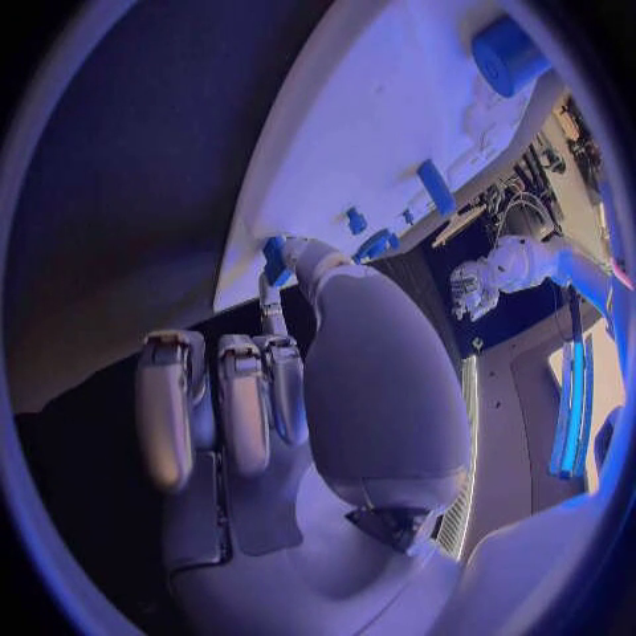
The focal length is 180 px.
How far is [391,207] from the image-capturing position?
0.534 feet

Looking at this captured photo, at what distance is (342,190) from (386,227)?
19.6cm

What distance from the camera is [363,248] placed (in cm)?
27.1

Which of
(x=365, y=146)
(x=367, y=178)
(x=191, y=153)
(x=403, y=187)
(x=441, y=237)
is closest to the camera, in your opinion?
(x=191, y=153)

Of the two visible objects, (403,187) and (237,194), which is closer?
(237,194)

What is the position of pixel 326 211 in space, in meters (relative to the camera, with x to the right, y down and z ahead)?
(0.008, -0.054, 0.107)

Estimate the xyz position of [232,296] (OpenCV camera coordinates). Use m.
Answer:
(-0.082, -0.016, 0.169)

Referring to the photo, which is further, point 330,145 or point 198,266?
point 198,266

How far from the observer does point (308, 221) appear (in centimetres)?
10.6

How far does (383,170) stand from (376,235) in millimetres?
170

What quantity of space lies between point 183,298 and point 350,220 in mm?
142

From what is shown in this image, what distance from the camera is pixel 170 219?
65 mm

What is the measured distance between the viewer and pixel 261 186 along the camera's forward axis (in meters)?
0.069

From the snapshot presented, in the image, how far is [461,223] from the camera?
1185 millimetres

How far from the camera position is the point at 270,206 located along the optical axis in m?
0.076

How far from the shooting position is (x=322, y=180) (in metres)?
0.079

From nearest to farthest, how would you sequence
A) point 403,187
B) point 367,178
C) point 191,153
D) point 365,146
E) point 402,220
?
point 191,153 → point 365,146 → point 367,178 → point 403,187 → point 402,220

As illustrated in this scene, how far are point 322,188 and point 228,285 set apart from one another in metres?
0.106

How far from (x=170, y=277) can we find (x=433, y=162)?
0.712 ft

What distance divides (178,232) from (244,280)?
83 millimetres

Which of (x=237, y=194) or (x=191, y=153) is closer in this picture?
(x=191, y=153)

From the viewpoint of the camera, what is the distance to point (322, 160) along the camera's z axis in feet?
0.221

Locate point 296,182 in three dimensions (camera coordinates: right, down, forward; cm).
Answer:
(-0.8, -4.8, 7.1)
